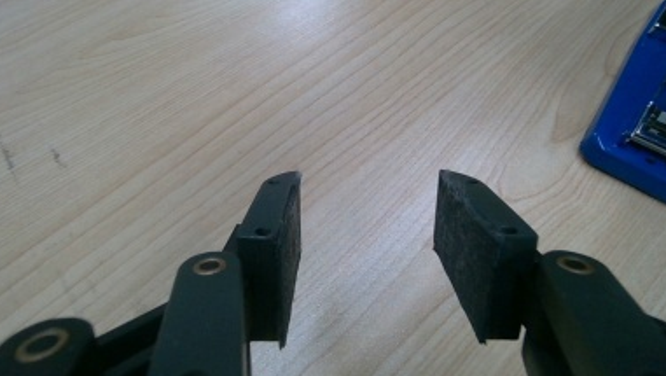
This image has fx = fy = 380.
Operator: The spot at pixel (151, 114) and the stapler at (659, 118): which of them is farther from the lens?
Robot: It's the spot at pixel (151, 114).
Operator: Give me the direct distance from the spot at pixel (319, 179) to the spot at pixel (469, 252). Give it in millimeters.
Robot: Roughly 102 millimeters in a straight line.
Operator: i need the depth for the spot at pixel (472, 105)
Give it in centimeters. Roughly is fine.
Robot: Around 19 centimeters.
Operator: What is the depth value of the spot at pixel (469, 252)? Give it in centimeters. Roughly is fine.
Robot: I'd estimate 8 centimeters.
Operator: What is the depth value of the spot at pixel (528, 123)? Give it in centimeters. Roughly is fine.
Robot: Approximately 19 centimeters.
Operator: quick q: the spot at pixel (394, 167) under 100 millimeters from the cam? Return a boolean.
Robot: False
